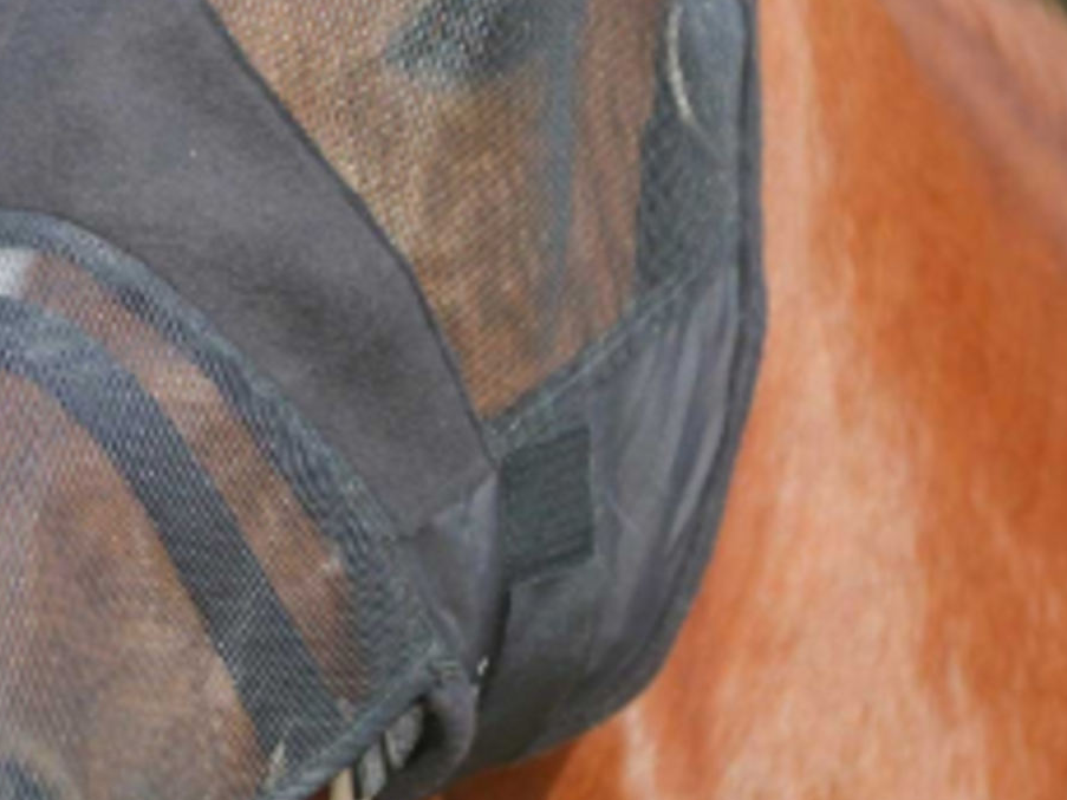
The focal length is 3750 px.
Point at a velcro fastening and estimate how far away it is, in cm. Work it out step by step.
Location: (550, 503)
Opposite edges: (533, 574), (568, 427)
Apparent size = √((568 - 533)² + (574 - 427)²) = 151 px
Actual size ≈ 5.2 cm
Depth = focal length · actual size / apparent size = 3750 · 5.2 / 151 = 129.1 cm
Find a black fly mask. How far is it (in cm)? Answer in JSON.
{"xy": [259, 134], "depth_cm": 120.9}
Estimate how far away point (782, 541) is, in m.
1.392
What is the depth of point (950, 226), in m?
1.453
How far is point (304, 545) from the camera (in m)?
1.201
